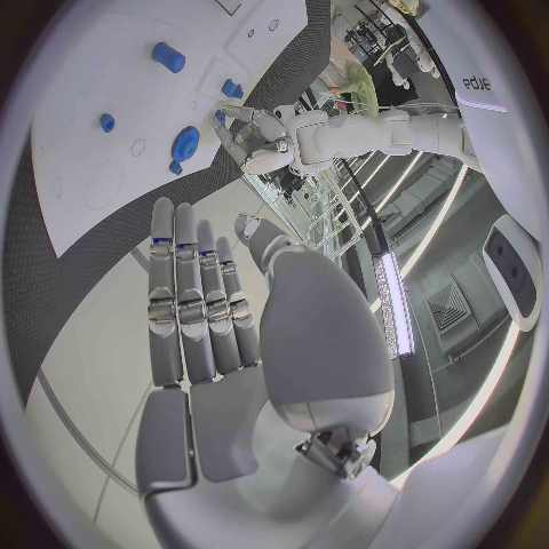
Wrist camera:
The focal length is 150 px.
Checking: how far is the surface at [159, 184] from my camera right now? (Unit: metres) approximately 0.239 metres
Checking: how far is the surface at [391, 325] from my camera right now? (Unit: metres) approximately 0.441 metres
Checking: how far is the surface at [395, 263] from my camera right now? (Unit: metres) approximately 0.497 metres
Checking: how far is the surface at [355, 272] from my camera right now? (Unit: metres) approximately 1.962 metres
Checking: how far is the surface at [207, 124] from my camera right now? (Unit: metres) approximately 0.232 metres
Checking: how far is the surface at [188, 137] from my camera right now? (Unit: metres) approximately 0.202 metres
